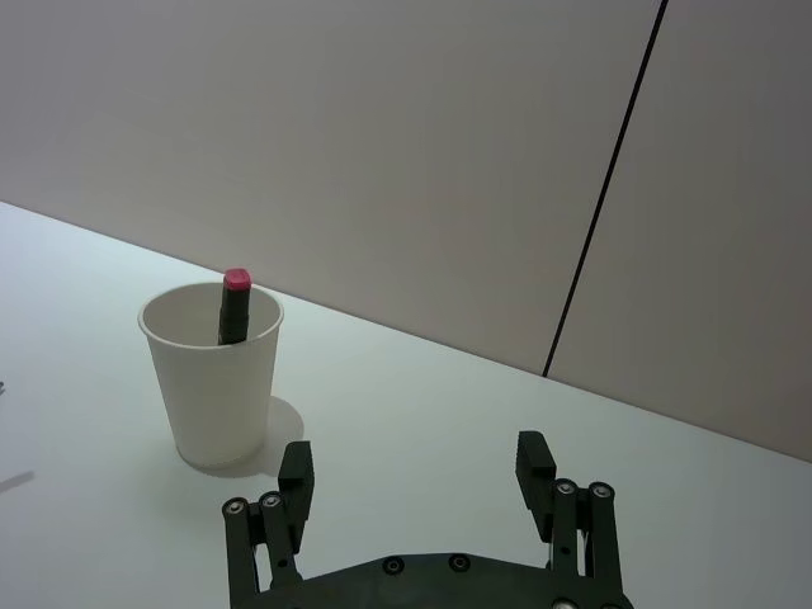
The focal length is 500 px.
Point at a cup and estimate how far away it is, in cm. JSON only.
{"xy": [216, 387], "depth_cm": 30.6}
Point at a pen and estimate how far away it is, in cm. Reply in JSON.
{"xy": [232, 333], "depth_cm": 29.0}
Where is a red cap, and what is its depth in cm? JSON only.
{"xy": [237, 279], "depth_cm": 27.0}
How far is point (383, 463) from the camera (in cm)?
38.0
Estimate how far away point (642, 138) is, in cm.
38.0
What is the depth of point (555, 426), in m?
0.438
